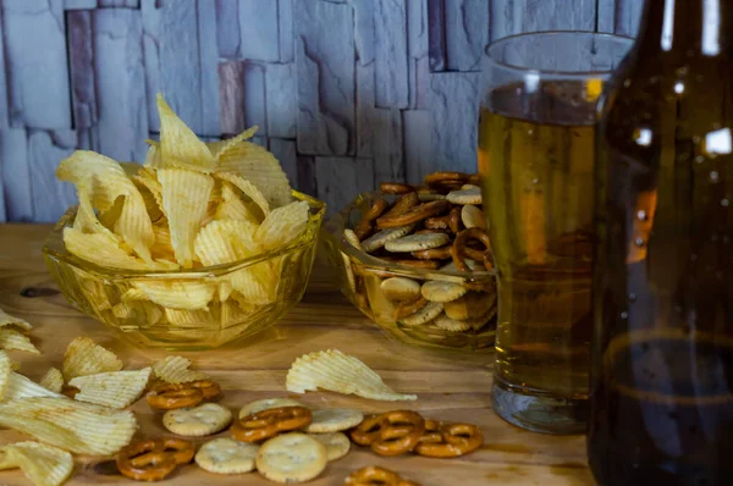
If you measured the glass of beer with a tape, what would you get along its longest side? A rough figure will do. Somewhere around 17 centimeters.
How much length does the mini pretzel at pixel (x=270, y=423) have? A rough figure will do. It comes to about 3 centimeters.
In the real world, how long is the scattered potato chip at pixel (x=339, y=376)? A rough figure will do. Estimated 6 centimeters.
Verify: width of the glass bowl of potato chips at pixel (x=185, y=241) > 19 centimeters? No
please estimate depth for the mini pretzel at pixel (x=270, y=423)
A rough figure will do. Somewhere near 66 centimeters.
